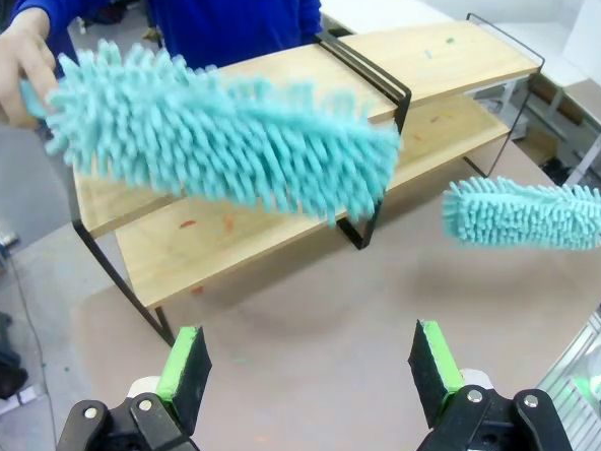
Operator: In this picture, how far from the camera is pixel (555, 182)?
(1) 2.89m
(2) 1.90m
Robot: 2
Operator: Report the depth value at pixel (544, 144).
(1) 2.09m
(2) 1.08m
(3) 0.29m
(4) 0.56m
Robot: 1
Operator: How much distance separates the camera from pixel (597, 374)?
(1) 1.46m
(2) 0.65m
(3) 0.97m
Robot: 2
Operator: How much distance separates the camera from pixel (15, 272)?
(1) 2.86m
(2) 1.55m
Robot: 2
